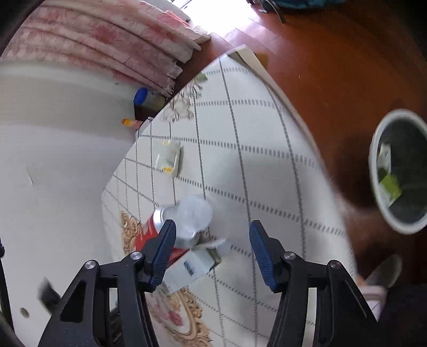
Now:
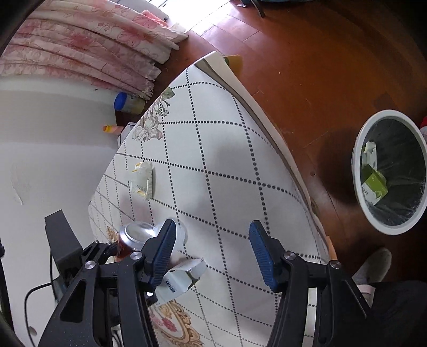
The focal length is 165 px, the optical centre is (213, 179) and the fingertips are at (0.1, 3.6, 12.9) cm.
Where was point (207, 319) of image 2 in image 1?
[222, 311]
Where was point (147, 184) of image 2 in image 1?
[175, 160]
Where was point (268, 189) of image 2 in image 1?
[302, 164]
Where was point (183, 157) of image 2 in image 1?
[215, 134]
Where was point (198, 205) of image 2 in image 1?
[228, 181]
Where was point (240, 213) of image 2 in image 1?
[273, 187]
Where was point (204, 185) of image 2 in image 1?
[236, 161]
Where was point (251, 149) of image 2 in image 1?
[284, 128]
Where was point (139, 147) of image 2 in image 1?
[167, 127]
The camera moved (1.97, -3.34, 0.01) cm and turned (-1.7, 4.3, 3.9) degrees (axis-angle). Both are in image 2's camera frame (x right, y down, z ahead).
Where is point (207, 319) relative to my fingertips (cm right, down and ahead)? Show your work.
In image 1: (222, 311)
Lens distortion: too large to triangulate
Depth ≈ 18.1 cm
Right of the camera ≈ -0.8 cm
Down from the camera ≈ 21.1 cm
From the fingertips = (right, down, depth) - fingertips = (-0.8, 21.1, 18.1) - (0.1, 3.6, 12.9) = (-0.9, 17.5, 5.2) cm
Between the fingers? no
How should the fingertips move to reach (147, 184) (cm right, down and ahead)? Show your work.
In image 1: (175, 160)
Lens distortion: small
Without the rotation = (175, 160) rotated by (1.7, -4.3, -3.9) degrees = (160, 158)
Parallax in y = 158 - 184 = -26 px
Pixels from centre = 158 - 179 = -21 px
Depth = (focal length * move down - pixels from centre * move ahead) / parallax = (165 * (-3.34) - (-21) * 0.01) / (-26) = (-551.1 - (-0.21)) / (-26) = -550.89 / (-26) = 21.2 cm
Right of the camera ≈ -9.0 cm
Down from the camera ≈ 0.6 cm
From the fingertips = (right, down, depth) - fingertips = (-9.0, 0.6, 21.2) - (0.1, 3.6, 12.9) = (-9.1, -3.0, 8.3) cm
Between the fingers? no
